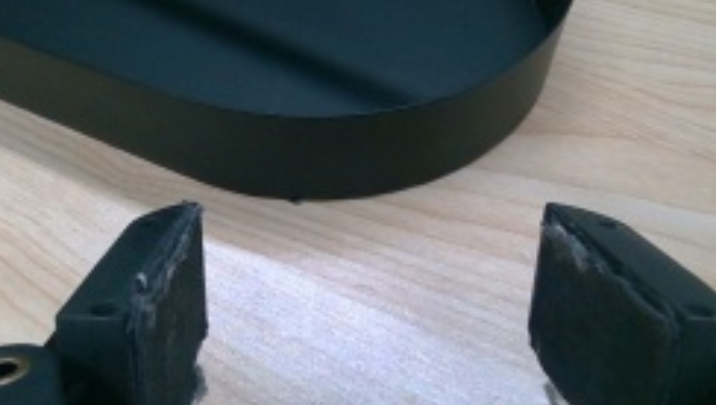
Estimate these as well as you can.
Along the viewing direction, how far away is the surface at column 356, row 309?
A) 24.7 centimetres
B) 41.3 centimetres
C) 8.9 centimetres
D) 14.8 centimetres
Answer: D)
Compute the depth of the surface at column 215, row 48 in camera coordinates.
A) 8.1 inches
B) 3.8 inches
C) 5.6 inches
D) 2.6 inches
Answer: A)
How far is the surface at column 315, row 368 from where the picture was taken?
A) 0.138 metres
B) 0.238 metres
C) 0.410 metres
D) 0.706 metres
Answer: A)
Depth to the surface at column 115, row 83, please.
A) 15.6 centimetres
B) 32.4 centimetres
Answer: A)
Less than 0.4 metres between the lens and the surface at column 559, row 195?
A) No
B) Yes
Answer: B)
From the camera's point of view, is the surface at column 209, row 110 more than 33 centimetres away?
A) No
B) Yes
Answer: A)
